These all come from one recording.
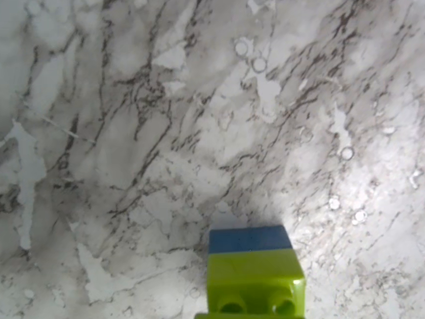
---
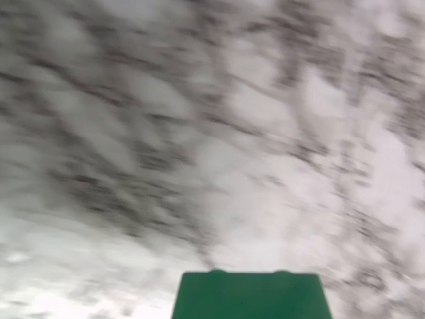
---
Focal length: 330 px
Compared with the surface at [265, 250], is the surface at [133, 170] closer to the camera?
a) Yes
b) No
a) Yes

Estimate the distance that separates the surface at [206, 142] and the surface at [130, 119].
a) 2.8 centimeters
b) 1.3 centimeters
a) 2.8 centimeters

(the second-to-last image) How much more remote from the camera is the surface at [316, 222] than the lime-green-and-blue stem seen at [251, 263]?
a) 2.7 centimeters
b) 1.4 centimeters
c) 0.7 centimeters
a) 2.7 centimeters

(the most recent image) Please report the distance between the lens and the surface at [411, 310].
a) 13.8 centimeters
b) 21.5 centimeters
b) 21.5 centimeters

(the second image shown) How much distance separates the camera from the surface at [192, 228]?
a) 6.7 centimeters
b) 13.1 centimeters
b) 13.1 centimeters

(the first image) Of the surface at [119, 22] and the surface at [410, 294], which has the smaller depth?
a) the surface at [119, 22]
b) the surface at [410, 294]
a) the surface at [119, 22]

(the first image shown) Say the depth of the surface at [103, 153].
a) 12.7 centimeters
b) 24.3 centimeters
a) 12.7 centimeters

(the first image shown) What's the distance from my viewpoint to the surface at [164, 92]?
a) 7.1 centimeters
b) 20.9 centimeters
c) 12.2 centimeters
c) 12.2 centimeters

